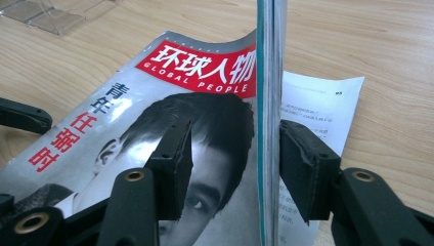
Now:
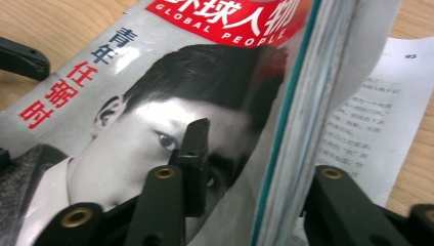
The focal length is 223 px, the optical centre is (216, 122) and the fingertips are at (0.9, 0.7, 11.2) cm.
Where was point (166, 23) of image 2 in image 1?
[152, 77]
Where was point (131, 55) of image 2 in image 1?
[125, 105]
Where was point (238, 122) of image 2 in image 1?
[217, 158]
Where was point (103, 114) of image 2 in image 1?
[103, 154]
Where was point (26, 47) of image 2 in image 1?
[33, 108]
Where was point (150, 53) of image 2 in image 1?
[141, 103]
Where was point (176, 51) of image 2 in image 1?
[162, 100]
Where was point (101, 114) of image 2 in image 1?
[101, 154]
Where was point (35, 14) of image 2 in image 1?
[45, 74]
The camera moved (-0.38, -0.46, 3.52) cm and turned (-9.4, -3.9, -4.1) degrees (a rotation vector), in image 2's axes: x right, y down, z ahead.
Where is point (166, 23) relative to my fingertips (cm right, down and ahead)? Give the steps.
Match in image 1: (152, 77)
Lens distortion: small, but the parallax is too slight for a reliable depth
Depth ≈ 16.9 cm
Right of the camera = (x - centre x) * depth / focal length = (166 - 216) * 16.9 / 223 = -3.8 cm
Down from the camera = (y - centre y) * depth / focal length = (23 - 122) * 16.9 / 223 = -7.5 cm
Offset = (right, down, depth) - fingertips = (-3.8, -7.5, 16.9) - (0.9, 0.7, 11.2) = (-4.7, -8.2, 5.7) cm
Would closing now pinch that exact spot? no
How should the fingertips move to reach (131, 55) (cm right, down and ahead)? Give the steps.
Match in image 1: (125, 105)
Lens distortion: small, but the parallax is too slight for a reliable depth
Depth ≈ 15.7 cm
Right of the camera = (x - centre x) * depth / focal length = (131 - 216) * 15.7 / 223 = -6.0 cm
Down from the camera = (y - centre y) * depth / focal length = (55 - 122) * 15.7 / 223 = -4.7 cm
Offset = (right, down, depth) - fingertips = (-6.0, -4.7, 15.7) - (0.9, 0.7, 11.2) = (-6.9, -5.4, 4.5) cm
Would closing now pinch that exact spot? no
